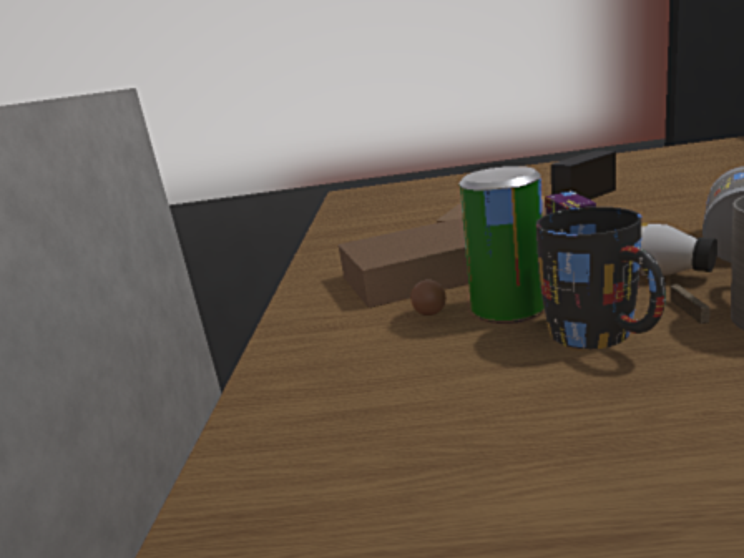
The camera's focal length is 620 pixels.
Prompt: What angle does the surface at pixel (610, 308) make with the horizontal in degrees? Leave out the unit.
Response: 86

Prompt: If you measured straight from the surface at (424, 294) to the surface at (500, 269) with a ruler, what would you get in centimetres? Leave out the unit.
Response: 7.6

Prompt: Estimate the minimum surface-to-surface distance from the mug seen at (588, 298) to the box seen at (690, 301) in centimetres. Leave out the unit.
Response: 4.9

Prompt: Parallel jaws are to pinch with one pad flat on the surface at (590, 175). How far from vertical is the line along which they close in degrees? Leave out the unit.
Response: 90

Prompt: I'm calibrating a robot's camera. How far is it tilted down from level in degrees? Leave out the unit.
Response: 19

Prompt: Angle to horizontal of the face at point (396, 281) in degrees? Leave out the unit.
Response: 90

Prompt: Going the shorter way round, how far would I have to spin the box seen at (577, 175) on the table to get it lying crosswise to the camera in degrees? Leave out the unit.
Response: 34

